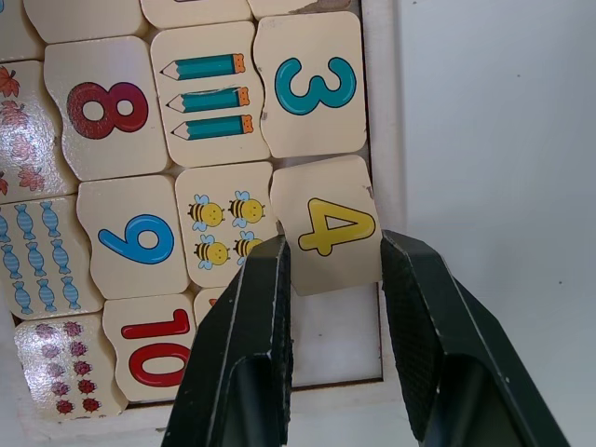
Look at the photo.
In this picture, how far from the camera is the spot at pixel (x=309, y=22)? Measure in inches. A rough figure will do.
About 4 in
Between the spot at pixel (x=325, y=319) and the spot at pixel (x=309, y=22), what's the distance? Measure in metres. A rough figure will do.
About 0.09 m
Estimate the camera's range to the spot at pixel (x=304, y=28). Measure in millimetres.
About 99 mm
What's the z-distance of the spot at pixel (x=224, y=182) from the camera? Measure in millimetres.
About 107 mm
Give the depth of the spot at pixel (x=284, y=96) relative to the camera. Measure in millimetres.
About 102 mm
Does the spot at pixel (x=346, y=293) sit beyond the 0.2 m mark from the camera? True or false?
False
